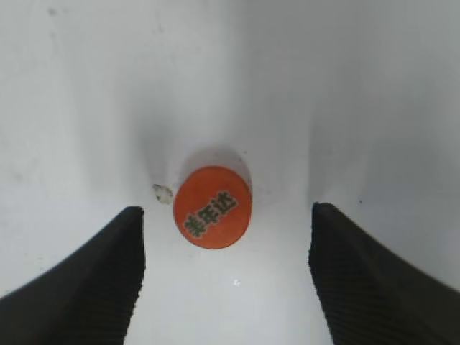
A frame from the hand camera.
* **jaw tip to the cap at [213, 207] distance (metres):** 0.011
